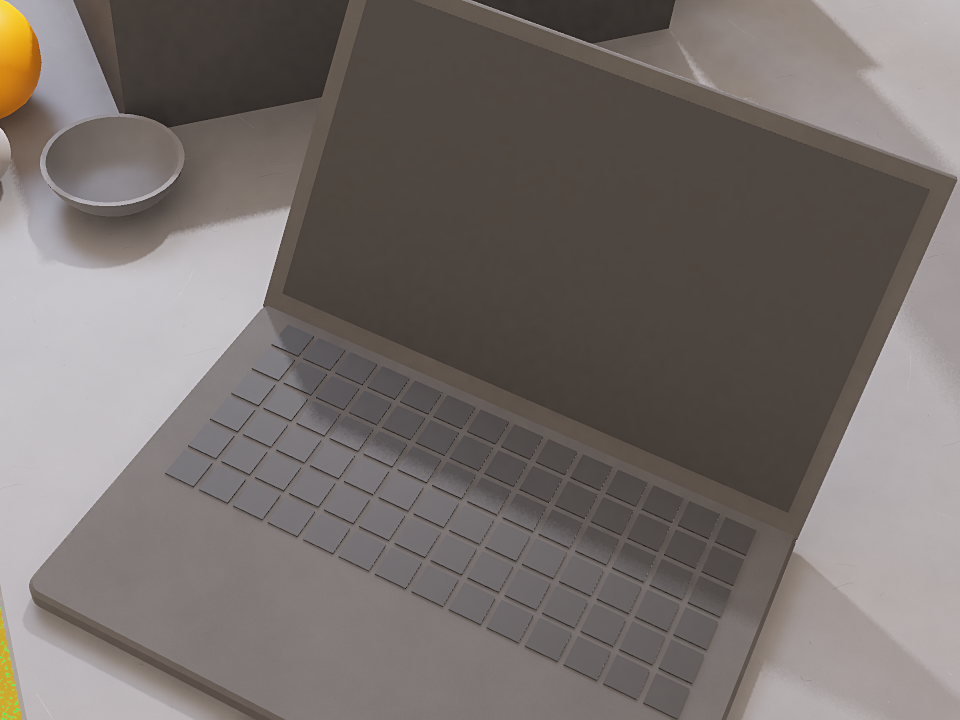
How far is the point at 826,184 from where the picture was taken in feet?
1.99

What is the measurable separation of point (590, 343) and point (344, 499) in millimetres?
142

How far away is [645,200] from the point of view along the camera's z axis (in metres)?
0.63

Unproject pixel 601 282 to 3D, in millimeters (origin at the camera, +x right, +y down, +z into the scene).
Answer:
(59, -38, 649)

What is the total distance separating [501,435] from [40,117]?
14.36 inches

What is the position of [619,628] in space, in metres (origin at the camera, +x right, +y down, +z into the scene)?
(0.063, 0.121, 0.601)

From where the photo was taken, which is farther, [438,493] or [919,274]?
[919,274]

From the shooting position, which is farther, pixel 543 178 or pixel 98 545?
pixel 543 178

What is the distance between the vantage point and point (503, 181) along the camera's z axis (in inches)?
25.75

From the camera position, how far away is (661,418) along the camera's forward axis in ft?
2.14

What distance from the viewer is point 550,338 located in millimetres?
663

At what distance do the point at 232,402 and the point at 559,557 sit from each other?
181 millimetres

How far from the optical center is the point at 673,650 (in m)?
0.60

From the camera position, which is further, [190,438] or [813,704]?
[190,438]

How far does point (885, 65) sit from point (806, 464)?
1.340 ft

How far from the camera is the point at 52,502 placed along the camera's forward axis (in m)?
0.63

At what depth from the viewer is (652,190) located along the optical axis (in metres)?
0.63
